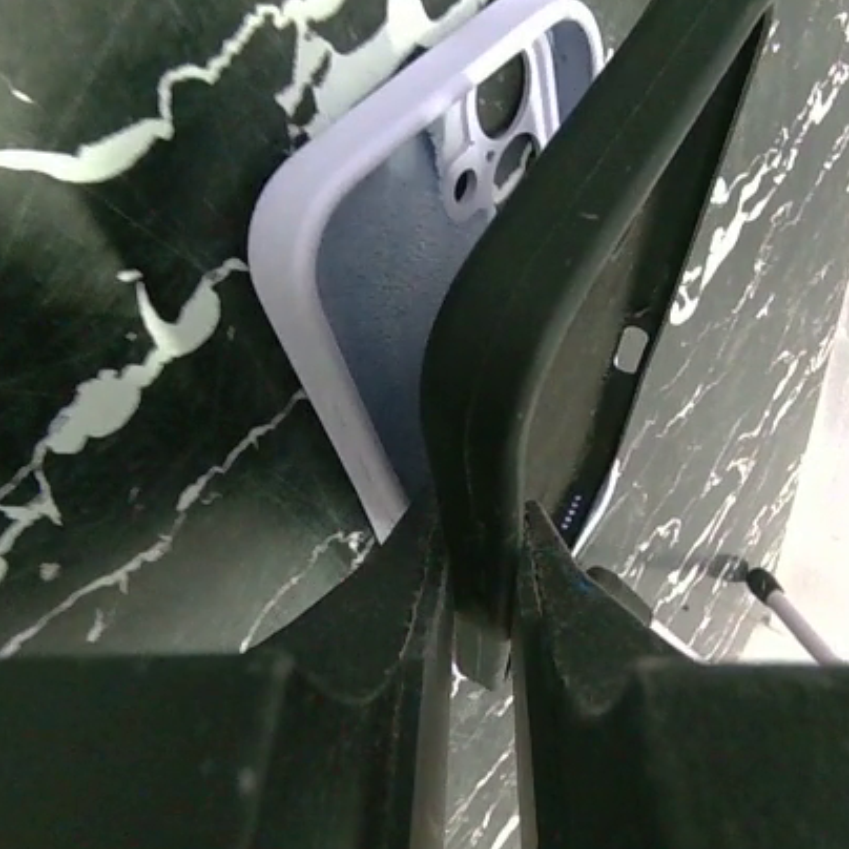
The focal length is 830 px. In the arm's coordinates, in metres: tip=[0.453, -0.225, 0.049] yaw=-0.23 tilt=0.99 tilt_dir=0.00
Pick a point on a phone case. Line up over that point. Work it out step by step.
Phone case: pixel (370, 265)
Spot straight below the gripper: (407, 479)
Offset right in the picture ≈ -0.005 m
Offset up in the picture ≈ 0.048 m
Picture right, in the arm's axes = (cos(yaw), sin(yaw)) = (cos(-0.23), sin(-0.23)) = (0.974, -0.228)
Picture up, in the arm's axes = (-sin(yaw), cos(yaw)) = (0.228, 0.974)
Move = offset right × picture right + offset up × picture up = -0.005 × (0.974, -0.228) + 0.048 × (0.228, 0.974) = (0.006, 0.048) m
Goal = tip + move = (0.453, -0.225) + (0.006, 0.048) = (0.459, -0.177) m
Distance to move = √(0.006² + 0.048²) = 0.048 m
Already lined up (within 0.02 m)? 0.048 ≥ 0.02, so no
